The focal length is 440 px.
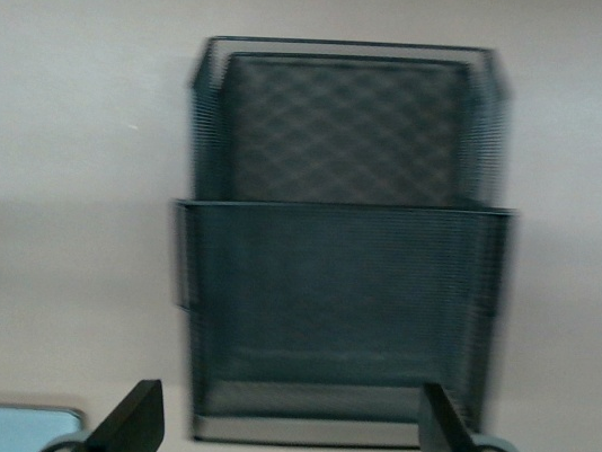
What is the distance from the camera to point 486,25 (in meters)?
0.431

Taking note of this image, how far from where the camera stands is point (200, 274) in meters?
0.363

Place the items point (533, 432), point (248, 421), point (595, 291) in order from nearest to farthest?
point (248, 421)
point (595, 291)
point (533, 432)

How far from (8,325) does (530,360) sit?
0.604 m

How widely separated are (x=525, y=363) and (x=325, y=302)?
0.807 ft

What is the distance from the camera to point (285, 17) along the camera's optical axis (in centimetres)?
44.2

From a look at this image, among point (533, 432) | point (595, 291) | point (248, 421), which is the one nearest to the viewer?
point (248, 421)

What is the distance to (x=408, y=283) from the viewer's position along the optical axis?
469 millimetres

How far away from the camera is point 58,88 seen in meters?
0.466

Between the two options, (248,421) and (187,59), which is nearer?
(248,421)

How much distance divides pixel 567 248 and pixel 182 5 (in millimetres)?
481

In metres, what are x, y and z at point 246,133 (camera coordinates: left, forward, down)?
(0.056, 0.460, -0.096)

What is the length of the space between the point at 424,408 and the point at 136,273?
420mm

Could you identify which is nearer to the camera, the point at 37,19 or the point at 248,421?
the point at 248,421

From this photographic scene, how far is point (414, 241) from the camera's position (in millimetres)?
462

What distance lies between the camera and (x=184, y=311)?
14.11 inches

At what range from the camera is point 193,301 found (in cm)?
35.8

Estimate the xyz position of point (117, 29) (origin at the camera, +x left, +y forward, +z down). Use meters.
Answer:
(0.185, 0.453, -0.199)

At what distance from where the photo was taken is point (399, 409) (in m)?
0.386

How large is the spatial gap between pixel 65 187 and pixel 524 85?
1.631 feet

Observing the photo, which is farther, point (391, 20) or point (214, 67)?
point (391, 20)

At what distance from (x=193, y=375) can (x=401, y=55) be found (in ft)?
1.183

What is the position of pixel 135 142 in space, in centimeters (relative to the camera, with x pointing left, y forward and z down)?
(17.4, 47.0, -8.8)
